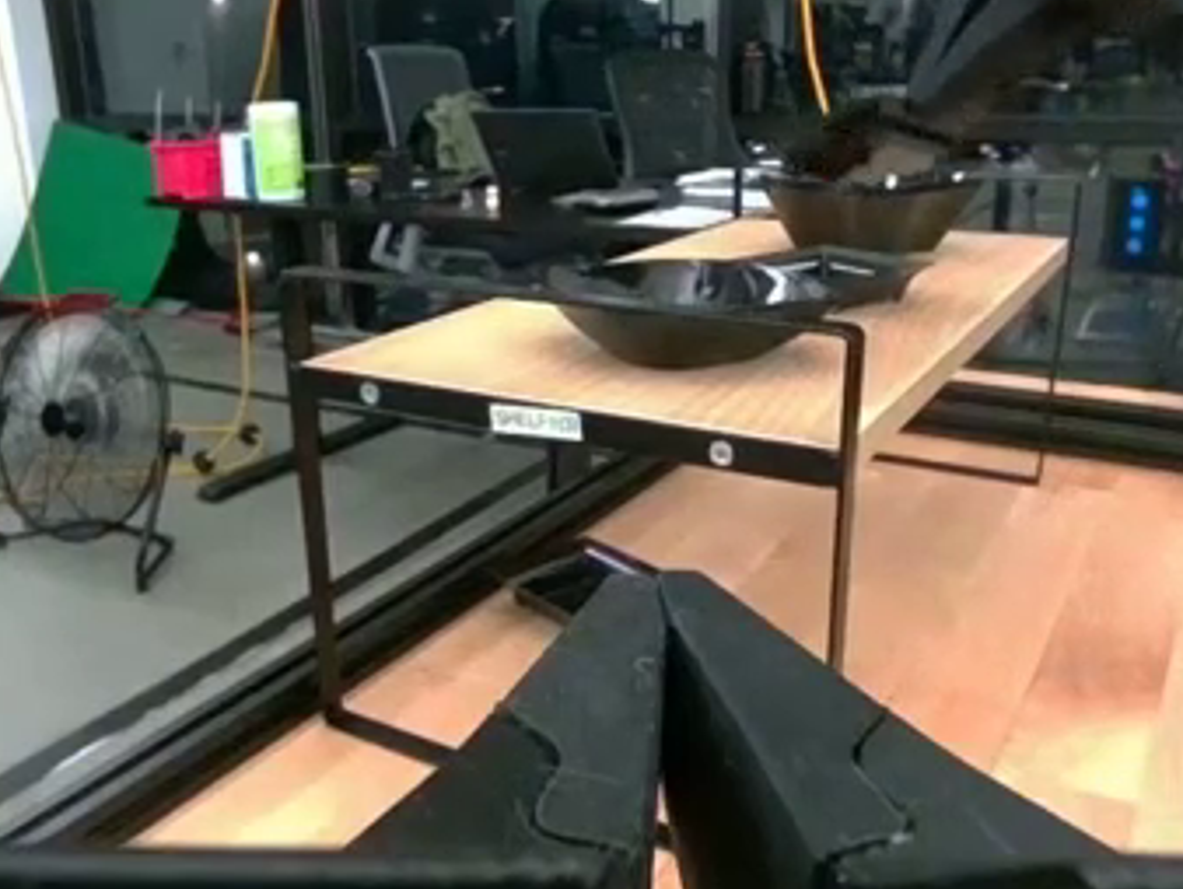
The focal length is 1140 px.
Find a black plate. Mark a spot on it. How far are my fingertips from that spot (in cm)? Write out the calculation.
Where the fingertips would meet: pixel (657, 628), depth ≈ 11.0 cm
Black plate: pixel (617, 330), depth ≈ 38.5 cm
Forward = object depth − fingertip depth = 38.5 − 11.0 = 27.5 cm
Right of the fingertips ≈ 1.2 cm
Down from the fingertips ≈ -5.3 cm
Total distance = √(forward² + right² + down²) = √(27.5² + 1.2² + (-5.3)²) = 28.0 cm
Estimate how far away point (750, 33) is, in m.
3.505
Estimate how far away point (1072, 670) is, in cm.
47.4
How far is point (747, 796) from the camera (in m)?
0.071
